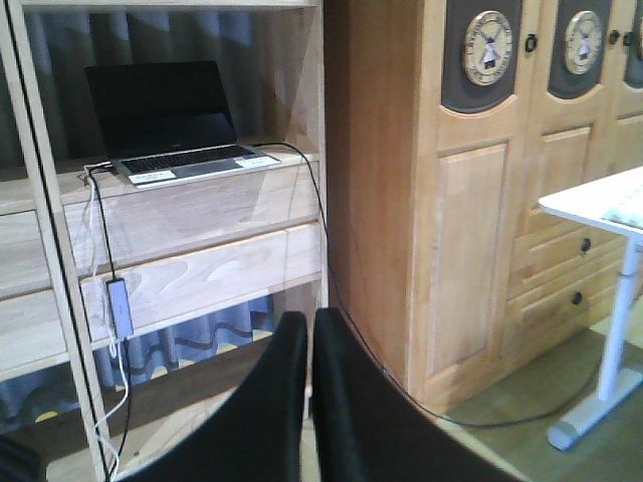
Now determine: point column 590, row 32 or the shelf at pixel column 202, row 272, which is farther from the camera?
The more distant is point column 590, row 32.
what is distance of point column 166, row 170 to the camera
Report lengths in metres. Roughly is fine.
Estimated at 1.00 m.
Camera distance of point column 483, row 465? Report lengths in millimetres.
Around 60 mm.
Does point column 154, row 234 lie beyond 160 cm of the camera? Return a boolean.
false
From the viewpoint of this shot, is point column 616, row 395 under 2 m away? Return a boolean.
true
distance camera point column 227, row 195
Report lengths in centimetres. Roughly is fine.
I'd estimate 107 cm.
